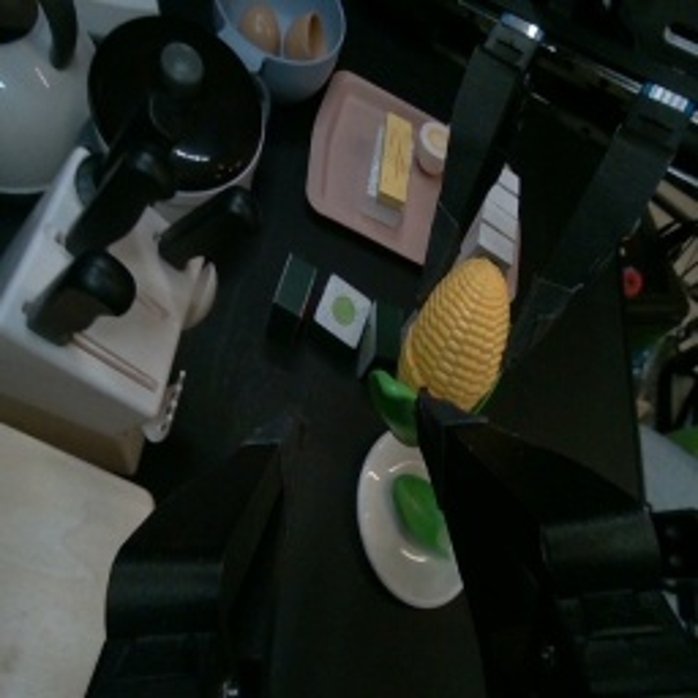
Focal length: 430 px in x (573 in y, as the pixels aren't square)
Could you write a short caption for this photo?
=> A robot's grippers work with toy food on a dark kitchen counter.
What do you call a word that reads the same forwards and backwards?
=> It's called a palindrome.
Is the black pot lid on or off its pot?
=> The lid is on the pot.
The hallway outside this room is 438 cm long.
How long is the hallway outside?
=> The hallway is 438 cm long.
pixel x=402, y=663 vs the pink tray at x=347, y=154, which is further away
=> the pink tray at x=347, y=154
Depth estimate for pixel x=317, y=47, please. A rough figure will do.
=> ~39 cm
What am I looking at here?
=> It's a view past black gripper fingers of a dark tabletop with a toy corn cob, a white plate, a pink tray holding a yellow block, a knife block and a lidded pot.
